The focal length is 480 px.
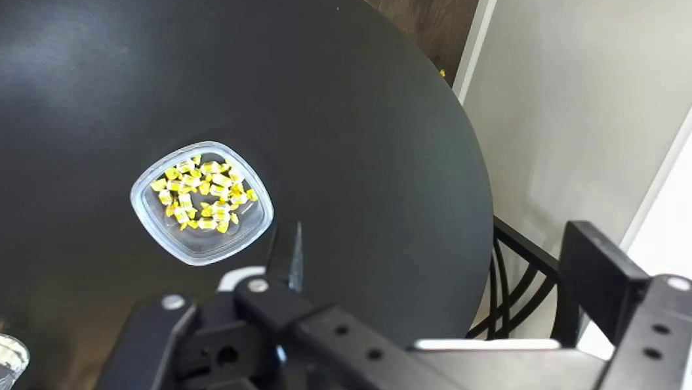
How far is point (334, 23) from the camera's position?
680 millimetres

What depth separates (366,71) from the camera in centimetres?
71.5

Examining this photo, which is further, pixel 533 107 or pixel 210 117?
pixel 533 107

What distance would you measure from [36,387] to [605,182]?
104.4 centimetres

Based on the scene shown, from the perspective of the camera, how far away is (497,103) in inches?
49.95

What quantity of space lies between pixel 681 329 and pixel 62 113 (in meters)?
0.748

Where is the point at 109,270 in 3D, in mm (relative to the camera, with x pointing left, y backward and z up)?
(383, -776, -123)

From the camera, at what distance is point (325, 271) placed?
84.7 centimetres

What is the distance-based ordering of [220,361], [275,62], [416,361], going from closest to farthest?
1. [416,361]
2. [220,361]
3. [275,62]

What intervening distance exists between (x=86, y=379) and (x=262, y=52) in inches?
25.77

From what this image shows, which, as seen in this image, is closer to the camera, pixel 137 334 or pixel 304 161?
pixel 137 334

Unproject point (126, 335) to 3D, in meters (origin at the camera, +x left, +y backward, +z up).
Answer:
(0.044, -0.097, -0.028)

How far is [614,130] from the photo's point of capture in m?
0.803

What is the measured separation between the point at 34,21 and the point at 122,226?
30.7cm

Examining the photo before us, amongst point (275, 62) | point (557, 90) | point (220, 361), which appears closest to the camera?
point (220, 361)

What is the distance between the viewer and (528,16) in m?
1.151

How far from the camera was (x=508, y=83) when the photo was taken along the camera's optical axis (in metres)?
1.212

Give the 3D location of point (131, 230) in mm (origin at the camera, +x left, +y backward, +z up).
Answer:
(337, -754, -56)

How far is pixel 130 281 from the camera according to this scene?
0.790m

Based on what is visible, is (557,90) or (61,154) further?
(557,90)

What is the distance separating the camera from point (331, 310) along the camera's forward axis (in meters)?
0.097

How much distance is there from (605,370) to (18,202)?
81.7 cm

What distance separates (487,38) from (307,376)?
56.42 inches
